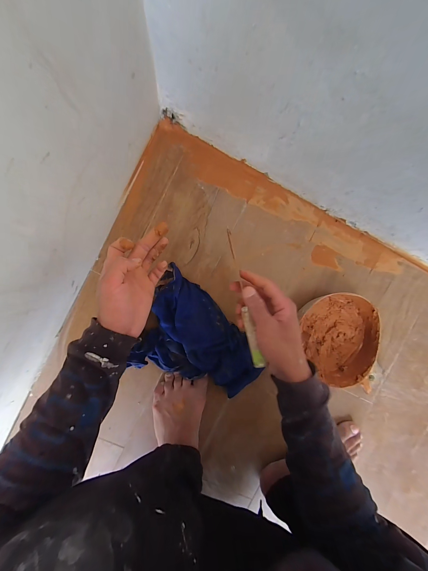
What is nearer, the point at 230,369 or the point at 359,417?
the point at 230,369

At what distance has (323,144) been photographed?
1.006 feet

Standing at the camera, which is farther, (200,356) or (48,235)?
(200,356)

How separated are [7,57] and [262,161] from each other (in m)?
0.341

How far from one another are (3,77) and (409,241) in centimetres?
58.7

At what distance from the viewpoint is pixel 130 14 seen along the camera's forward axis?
0.233m

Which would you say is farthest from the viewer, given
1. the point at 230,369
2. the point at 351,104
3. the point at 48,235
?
the point at 230,369

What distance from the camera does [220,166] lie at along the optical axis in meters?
0.432

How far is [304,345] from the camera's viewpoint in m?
0.452

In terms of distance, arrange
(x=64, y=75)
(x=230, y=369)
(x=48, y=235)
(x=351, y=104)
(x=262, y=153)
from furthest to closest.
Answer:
1. (x=230, y=369)
2. (x=262, y=153)
3. (x=48, y=235)
4. (x=351, y=104)
5. (x=64, y=75)

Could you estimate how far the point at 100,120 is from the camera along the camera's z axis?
10.55 inches

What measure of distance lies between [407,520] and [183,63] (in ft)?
3.330

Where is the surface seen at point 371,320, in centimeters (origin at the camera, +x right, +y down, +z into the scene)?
(31.9, 7.0, 45.6)

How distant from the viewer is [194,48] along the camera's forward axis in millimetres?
265

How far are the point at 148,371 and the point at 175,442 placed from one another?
13.5cm

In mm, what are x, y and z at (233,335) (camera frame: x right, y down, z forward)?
(36, 93, 419)

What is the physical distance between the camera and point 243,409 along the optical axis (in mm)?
473

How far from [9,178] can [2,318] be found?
0.560ft

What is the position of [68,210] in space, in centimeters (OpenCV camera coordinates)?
(-18.7, -9.7, 28.9)

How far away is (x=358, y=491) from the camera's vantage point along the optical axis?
0.277 metres

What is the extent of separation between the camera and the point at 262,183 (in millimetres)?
442

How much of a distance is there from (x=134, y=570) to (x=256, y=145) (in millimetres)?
465

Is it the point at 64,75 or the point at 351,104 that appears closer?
the point at 64,75
